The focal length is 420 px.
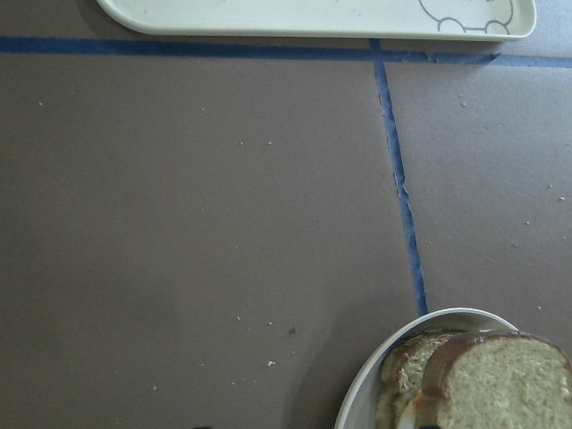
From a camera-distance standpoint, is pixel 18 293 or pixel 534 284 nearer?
pixel 18 293

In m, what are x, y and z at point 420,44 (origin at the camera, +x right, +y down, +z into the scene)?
(0.112, -0.144, 0.346)

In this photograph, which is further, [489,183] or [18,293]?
[489,183]

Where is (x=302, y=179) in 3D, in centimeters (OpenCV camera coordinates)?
(1.1, -2.6, 28.8)

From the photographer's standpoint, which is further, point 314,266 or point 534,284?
point 534,284

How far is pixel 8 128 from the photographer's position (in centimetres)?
22.2

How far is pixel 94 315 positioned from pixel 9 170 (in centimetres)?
9.0

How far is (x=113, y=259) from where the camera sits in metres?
0.23

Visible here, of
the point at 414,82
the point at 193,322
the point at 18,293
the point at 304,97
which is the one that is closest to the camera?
the point at 18,293

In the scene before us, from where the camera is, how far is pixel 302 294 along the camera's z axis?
0.28 metres

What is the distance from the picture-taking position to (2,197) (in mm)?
218

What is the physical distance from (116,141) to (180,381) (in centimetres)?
14.5

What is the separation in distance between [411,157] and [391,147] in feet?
0.07

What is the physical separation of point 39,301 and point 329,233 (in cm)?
17.9

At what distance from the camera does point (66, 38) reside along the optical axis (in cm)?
23.9

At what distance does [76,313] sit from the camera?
22.5cm

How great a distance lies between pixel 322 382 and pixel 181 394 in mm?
91

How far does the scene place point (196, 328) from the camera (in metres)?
0.25

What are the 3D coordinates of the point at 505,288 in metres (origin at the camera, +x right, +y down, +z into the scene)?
(0.185, 0.060, 0.351)

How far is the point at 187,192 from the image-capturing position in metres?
0.26

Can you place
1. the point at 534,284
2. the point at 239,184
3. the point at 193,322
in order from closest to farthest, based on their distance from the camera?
the point at 193,322 < the point at 239,184 < the point at 534,284

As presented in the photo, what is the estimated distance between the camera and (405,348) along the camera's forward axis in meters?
0.28

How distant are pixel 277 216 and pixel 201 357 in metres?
0.10
